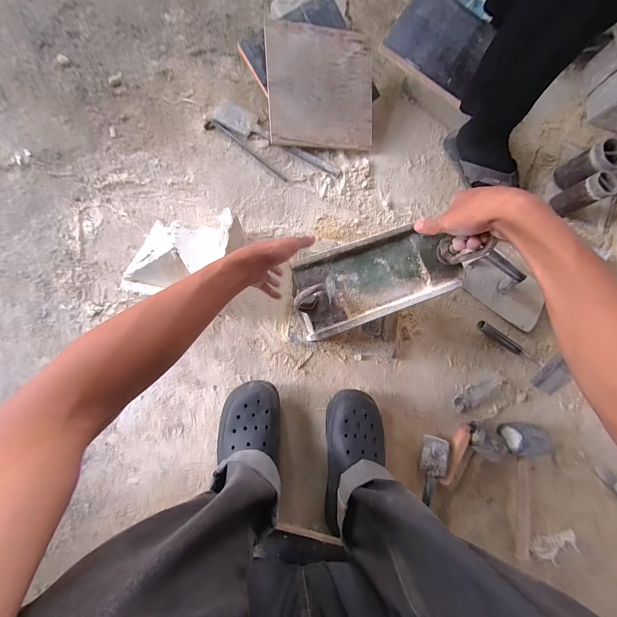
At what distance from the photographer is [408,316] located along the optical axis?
637 millimetres

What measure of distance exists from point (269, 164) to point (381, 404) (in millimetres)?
623

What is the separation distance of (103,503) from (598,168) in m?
1.271

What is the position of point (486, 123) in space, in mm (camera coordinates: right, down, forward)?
(391, -407, 590)

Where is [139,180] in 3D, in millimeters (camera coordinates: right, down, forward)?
(-390, -294, 620)

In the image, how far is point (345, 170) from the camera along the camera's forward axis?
0.669 metres

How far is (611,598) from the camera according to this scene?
63.1 centimetres

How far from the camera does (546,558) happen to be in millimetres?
629

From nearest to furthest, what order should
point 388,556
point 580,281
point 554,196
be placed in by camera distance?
point 580,281, point 388,556, point 554,196

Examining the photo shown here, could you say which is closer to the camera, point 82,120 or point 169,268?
point 169,268

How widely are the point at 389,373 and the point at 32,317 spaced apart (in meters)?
0.774

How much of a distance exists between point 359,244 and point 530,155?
2.277 ft

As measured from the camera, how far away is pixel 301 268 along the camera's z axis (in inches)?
15.38

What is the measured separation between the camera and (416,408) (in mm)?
617

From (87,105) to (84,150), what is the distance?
0.385ft

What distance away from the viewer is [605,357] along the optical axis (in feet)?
0.731

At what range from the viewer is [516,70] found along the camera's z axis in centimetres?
50.6

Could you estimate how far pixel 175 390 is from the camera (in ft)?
1.827

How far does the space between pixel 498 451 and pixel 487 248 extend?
48.7 centimetres

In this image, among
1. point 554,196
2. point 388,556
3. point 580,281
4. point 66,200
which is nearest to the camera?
point 580,281

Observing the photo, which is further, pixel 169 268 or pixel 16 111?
pixel 16 111

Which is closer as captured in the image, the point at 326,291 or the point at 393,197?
the point at 326,291

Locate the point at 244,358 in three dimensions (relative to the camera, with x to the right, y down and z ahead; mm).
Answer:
(-139, 109, 586)
